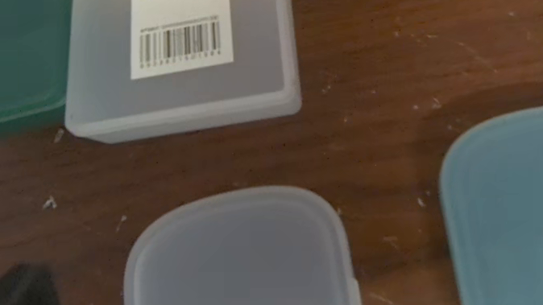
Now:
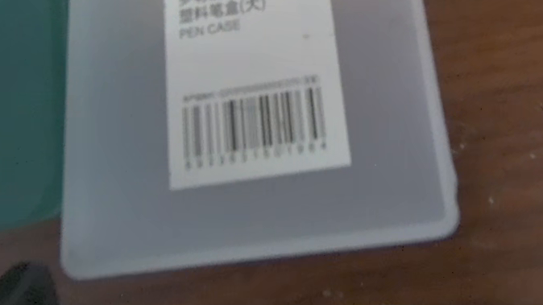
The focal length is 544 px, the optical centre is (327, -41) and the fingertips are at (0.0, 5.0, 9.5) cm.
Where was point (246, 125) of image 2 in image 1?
[176, 43]
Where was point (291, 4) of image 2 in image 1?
out of view
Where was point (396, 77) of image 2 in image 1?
[263, 16]
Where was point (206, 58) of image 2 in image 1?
[155, 7]
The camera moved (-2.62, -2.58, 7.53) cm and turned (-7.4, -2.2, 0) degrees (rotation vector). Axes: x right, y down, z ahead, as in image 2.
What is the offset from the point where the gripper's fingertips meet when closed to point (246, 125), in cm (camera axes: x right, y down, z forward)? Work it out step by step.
Match in image 1: (176, 43)
Lens distortion: small
Without the rotation = (176, 43) rotated by (7.4, 2.2, 0) degrees = (200, -28)
Disparity in y = -28 - 125 = -153 px
Pixels from centre = -28 - (-41) = 13 px
Depth = (focal length × move down - pixels from centre × move ahead) / disparity = (544 × (-2.58) - 13 × 7.53) / (-153) = (-1403.52 - 97.89) / (-153) = -1501.41 / (-153) = 9.8 cm
Right of the camera ≈ -1.4 cm
Down from the camera ≈ 2.8 cm
Offset = (right, down, depth) - fingertips = (-1.4, 2.8, 9.8) - (0.0, 5.0, 9.5) = (-1.4, -2.2, 0.3) cm
Between the fingers? no
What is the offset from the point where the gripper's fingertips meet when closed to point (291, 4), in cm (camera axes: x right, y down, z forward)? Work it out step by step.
Match in image 1: out of view, so can't triangulate
Estimated depth ≈ 10.8 cm
Right of the camera = (x - centre x) × depth / focal length = (291 - 327) × 10.8 / 544 = -0.7 cm
Down from the camera = (y - centre y) × depth / focal length = (4 - (-41)) × 10.8 / 544 = 0.9 cm
Offset = (right, down, depth) - fingertips = (-0.7, 0.9, 10.8) - (0.0, 5.0, 9.5) = (-0.7, -4.1, 1.3) cm
Between the fingers? no
